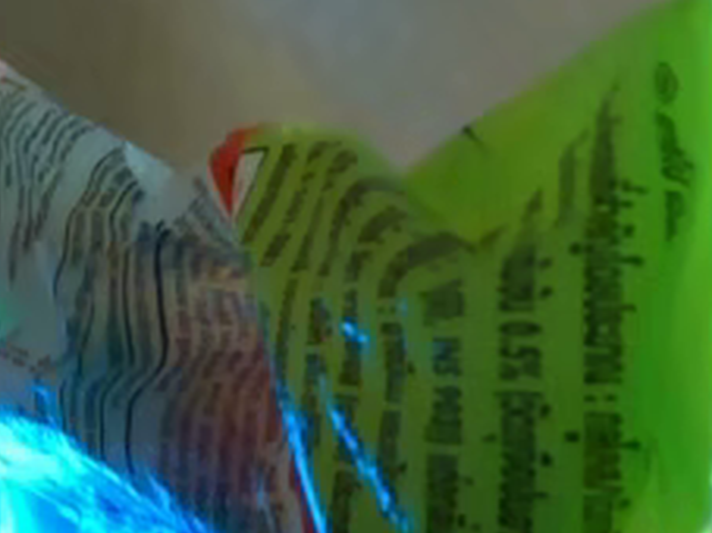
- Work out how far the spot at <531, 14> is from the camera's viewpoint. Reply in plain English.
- It's about 20.2 cm away.
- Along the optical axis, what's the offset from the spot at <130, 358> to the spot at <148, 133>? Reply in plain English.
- Roughly 13.6 cm farther from the camera.
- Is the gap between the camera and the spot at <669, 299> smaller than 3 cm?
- No
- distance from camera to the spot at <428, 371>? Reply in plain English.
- About 7.8 cm from the camera.
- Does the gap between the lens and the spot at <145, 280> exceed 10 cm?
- Yes
